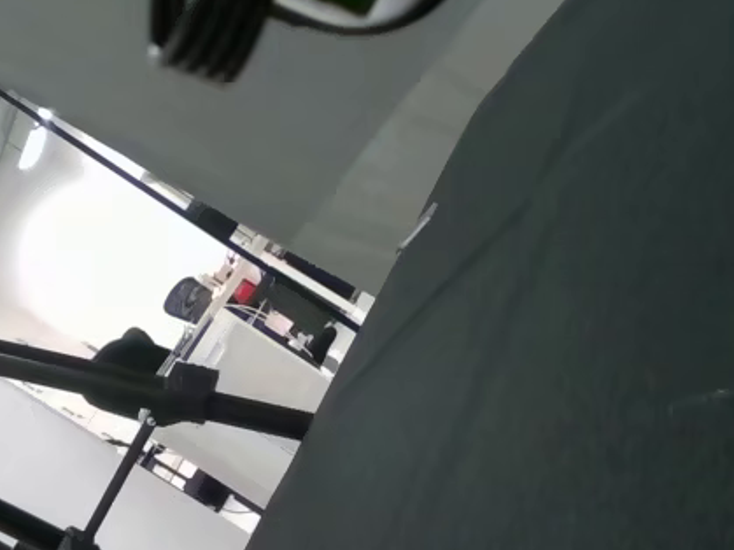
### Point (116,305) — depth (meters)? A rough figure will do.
6.05 m.

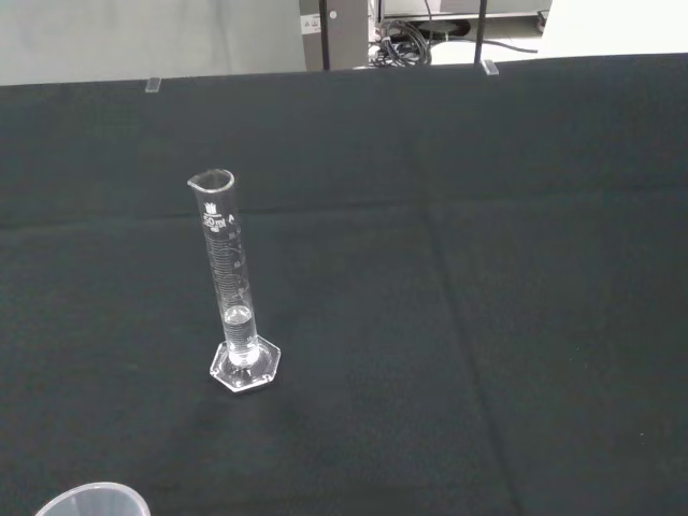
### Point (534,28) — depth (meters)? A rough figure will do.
2.79 m.

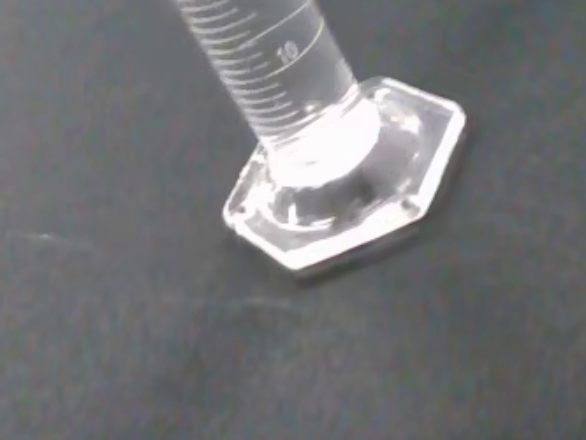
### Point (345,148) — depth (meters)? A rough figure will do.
0.25 m.

